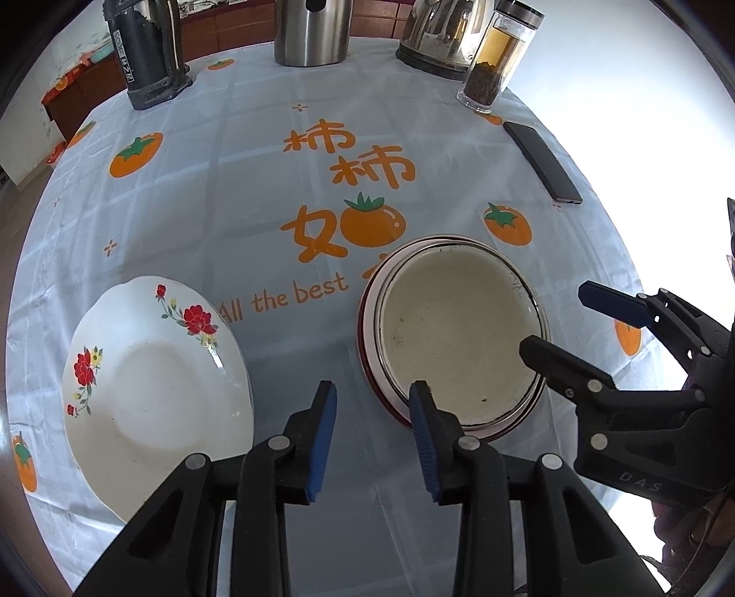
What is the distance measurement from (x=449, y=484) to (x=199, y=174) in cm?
32.4

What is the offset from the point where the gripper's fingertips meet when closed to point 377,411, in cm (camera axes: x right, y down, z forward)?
(0.5, 3.2, 6.0)

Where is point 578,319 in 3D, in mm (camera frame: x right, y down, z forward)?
(223, 4, 244)

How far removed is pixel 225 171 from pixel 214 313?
17.7 cm

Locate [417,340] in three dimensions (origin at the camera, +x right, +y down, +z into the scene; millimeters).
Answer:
(30, 15, 178)

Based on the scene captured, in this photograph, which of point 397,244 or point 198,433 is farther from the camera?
point 397,244

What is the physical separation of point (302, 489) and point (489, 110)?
1.696 ft

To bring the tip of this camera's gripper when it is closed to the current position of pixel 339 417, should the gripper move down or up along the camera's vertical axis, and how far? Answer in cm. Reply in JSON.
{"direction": "down", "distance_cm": 3.5}

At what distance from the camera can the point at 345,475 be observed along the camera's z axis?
0.571 feet

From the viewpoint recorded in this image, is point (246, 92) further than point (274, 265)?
Yes

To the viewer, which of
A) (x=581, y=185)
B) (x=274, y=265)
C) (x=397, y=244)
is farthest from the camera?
(x=581, y=185)

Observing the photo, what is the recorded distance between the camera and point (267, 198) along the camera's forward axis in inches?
9.01

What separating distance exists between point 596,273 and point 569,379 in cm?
27.4

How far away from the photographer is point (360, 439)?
0.18 m

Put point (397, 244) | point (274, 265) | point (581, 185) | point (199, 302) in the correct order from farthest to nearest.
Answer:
point (581, 185), point (397, 244), point (274, 265), point (199, 302)

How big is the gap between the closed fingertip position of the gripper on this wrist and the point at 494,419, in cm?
7.3

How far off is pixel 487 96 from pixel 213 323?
47.3 centimetres

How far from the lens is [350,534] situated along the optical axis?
16.0cm

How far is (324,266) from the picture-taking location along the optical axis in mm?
217

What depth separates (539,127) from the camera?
36.6 cm

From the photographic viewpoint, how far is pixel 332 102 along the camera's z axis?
0.29 meters

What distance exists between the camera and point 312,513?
162mm

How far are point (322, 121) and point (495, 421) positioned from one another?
34.3 cm

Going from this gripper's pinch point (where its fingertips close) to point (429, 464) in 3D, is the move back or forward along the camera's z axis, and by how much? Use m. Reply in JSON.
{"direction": "back", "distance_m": 0.055}

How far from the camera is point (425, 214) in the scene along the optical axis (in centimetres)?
24.7

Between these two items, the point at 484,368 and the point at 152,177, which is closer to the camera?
the point at 484,368

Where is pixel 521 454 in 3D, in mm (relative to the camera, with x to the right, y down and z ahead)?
(128, 117, 195)
